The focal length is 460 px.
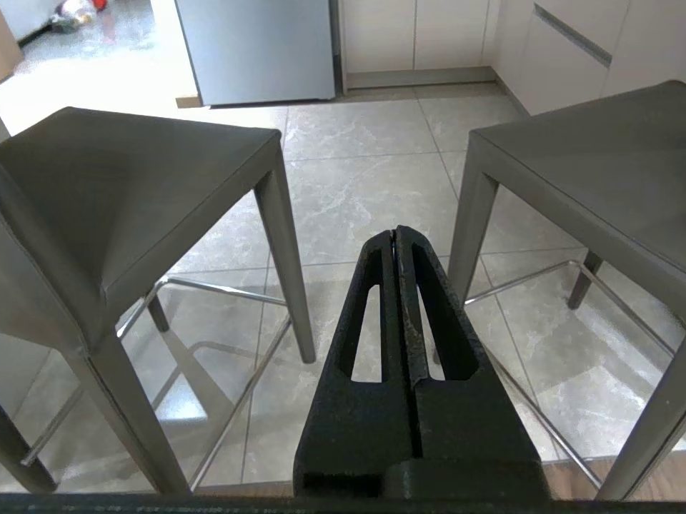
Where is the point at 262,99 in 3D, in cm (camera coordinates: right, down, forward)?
(-36.1, -71.0, 208.8)

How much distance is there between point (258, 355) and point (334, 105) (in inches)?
53.50

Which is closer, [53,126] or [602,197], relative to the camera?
[602,197]

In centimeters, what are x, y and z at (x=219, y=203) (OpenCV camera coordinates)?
(-15.3, -6.6, 57.8)

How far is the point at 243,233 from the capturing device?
140.5cm

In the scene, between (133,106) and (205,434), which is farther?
(133,106)

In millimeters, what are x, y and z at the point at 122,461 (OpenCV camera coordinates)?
(-423, 393, 894)

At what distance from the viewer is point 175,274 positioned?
128.1cm

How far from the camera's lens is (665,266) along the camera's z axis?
0.43 m

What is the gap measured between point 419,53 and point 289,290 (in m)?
1.61

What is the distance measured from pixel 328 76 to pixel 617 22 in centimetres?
118.8

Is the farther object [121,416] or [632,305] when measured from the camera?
[632,305]

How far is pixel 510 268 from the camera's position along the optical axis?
1.23 meters

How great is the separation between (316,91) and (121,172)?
1.62 meters

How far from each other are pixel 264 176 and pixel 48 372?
2.500 ft

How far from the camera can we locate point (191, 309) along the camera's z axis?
1181mm

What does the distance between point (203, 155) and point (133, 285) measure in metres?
0.22

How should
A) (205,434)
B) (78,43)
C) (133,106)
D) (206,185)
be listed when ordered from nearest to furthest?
(206,185), (205,434), (133,106), (78,43)

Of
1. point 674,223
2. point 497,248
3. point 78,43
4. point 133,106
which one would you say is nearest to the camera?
point 674,223

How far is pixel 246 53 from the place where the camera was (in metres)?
1.96

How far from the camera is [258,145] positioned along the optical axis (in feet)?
2.12

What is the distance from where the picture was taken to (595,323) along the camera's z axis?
3.517 ft

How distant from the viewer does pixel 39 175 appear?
0.60 m
